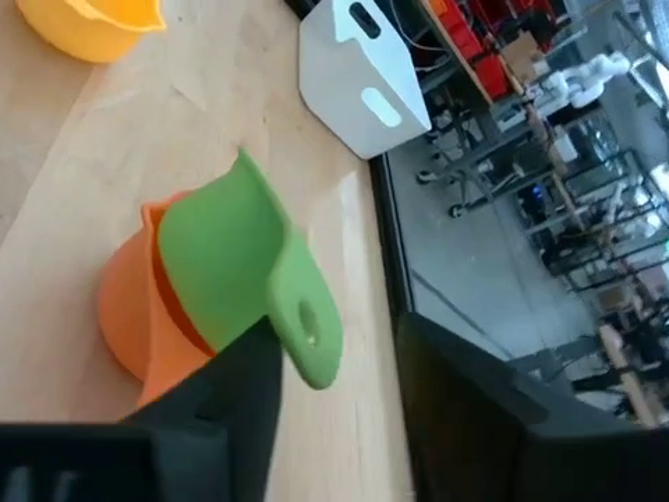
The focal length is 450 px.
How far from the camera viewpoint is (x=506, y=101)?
138.50 inches

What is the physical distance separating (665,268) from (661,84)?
5.640ft

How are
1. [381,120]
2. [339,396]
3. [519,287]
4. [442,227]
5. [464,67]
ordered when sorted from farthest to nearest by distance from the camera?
1. [519,287]
2. [442,227]
3. [464,67]
4. [381,120]
5. [339,396]

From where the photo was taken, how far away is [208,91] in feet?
1.100

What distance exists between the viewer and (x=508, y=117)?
3508mm

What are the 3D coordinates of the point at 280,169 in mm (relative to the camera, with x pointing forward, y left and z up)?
(372, 45, 67)

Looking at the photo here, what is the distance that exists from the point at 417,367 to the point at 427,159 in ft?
13.671

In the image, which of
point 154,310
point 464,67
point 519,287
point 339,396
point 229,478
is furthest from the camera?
point 519,287

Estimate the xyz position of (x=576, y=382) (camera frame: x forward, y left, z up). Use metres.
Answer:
(2.351, -1.202, -0.660)

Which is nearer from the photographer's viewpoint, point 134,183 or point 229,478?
point 229,478

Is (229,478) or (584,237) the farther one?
(584,237)

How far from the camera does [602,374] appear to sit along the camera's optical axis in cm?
225.0

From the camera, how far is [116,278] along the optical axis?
179 millimetres

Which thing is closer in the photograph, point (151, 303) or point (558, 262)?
point (151, 303)

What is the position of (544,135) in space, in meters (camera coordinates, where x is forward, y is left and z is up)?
(3.400, -1.507, 0.833)

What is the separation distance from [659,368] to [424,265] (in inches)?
50.95

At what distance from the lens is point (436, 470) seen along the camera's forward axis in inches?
3.44

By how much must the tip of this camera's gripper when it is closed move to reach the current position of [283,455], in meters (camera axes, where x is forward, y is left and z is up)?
(0.133, 0.029, -0.092)

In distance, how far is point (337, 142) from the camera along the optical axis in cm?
49.2

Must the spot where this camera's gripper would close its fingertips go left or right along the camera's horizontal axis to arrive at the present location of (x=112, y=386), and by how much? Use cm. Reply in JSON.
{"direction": "left", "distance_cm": 9.4}

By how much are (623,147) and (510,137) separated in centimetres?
182.0

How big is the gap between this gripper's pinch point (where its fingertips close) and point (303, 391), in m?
0.182

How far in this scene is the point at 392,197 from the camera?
49.8cm

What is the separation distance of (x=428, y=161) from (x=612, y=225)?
205.4 cm

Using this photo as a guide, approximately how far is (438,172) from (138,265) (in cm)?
392.4

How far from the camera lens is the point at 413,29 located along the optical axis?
341.7 centimetres

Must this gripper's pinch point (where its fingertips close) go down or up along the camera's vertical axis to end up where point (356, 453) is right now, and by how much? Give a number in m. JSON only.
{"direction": "down", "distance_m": 0.112}
